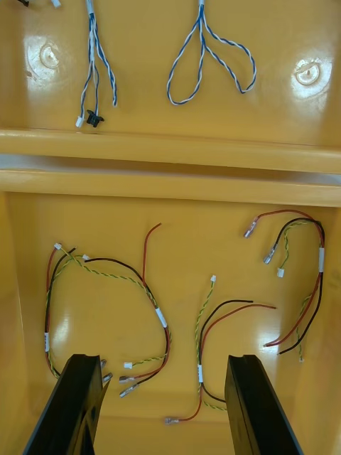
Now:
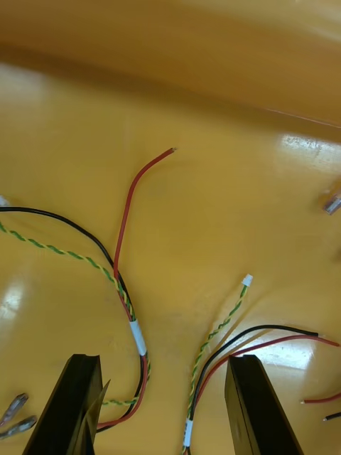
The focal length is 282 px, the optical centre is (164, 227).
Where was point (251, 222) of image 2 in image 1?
[207, 248]
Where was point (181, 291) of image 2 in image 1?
[179, 289]
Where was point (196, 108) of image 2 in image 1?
[169, 200]
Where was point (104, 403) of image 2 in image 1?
[148, 359]
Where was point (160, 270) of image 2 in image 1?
[166, 279]
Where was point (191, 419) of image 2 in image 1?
[200, 364]
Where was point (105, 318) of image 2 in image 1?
[142, 308]
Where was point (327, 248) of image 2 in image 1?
[251, 255]
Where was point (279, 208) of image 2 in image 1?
[220, 239]
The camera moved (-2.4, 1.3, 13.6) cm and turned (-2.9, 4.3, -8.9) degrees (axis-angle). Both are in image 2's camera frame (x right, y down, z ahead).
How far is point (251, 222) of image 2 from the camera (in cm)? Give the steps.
Same point in image 1: (207, 248)
Lens distortion: small
With the camera's turn undone = (207, 248) rotated by (2.9, -4.3, 8.9) degrees = (183, 238)
Disparity in x = 183 − 251 = -68 px
Pixels from centre = 183 − 164 = 19 px
Depth = (focal length × move right − pixels from centre × move ahead) / disparity = (282 × (-2.4) − 19 × 13.6) / (-68) = (-676.8 − 258.4) / (-68) = -935.2 / (-68) = 13.8 cm
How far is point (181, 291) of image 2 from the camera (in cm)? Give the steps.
Same point in image 1: (179, 289)
Lens distortion: small
With the camera's turn undone = (179, 289) rotated by (2.9, -4.3, 8.9) degrees = (149, 274)
Disparity in x = 149 − 181 = -32 px
Pixels from centre = 149 − 164 = -15 px
Depth = (focal length × move right − pixels from centre × move ahead) / disparity = (282 × (-2.4) − (-15) × 13.6) / (-32) = (-676.8 − (-204)) / (-32) = -472.8 / (-32) = 14.8 cm
